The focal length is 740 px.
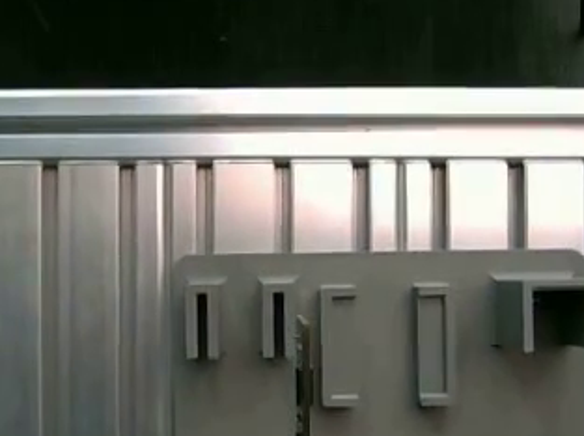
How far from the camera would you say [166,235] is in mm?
376

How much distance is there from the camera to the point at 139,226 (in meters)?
0.374

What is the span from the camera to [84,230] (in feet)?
1.226

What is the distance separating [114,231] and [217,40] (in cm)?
88.9

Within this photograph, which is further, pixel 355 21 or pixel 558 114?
pixel 355 21

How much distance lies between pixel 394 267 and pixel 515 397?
0.293 ft

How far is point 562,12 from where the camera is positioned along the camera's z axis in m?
1.237

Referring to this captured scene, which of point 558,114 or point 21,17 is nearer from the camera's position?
point 558,114

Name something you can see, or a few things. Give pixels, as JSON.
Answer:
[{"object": "ram", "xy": [303, 423]}]

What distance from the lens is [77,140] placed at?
0.376 m

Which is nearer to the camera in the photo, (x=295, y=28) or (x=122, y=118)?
(x=122, y=118)

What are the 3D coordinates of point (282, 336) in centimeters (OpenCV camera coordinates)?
(-0.5, 5.7, 35.5)

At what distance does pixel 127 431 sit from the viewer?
0.365m

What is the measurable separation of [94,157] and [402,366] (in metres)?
0.188

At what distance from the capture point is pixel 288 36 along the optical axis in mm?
1216

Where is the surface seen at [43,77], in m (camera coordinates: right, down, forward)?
(-0.405, -0.229, 1.200)

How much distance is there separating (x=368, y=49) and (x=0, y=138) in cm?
91.7

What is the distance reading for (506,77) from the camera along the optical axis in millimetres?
1225
